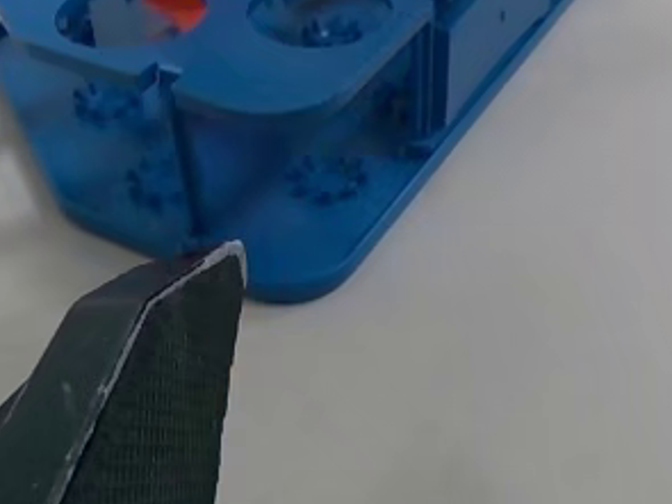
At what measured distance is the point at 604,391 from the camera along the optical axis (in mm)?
164

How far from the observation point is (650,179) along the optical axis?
0.208 metres

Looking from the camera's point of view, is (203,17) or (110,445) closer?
(110,445)

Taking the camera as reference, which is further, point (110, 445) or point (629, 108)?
point (629, 108)

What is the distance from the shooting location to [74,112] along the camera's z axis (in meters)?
0.229

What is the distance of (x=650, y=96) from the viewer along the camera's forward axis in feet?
0.766

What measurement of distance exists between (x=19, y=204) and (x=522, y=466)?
0.128 metres

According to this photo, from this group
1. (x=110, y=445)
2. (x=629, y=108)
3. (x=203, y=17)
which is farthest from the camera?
(x=629, y=108)

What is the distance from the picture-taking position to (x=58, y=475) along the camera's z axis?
0.064 metres

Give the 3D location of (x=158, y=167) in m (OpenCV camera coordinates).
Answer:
(-0.040, -0.020, 0.212)

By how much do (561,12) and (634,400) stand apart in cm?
14.7

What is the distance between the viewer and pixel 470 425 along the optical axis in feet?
0.526

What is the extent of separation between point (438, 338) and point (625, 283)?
4.2 cm

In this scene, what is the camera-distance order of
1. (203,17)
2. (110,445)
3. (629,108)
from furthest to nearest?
(629,108), (203,17), (110,445)

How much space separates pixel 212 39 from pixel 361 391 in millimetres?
72

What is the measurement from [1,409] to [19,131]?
0.568ft

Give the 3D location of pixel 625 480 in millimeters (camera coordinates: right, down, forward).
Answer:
(49, 38, 150)

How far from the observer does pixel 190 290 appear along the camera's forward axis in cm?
8.9

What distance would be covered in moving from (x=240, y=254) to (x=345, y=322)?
0.251ft

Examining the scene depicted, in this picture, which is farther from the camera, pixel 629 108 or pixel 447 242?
pixel 629 108

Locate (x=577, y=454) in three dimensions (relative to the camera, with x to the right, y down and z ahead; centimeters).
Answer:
(4.2, 3.5, 15.4)

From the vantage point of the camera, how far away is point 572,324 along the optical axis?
176mm

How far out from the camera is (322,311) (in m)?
0.183
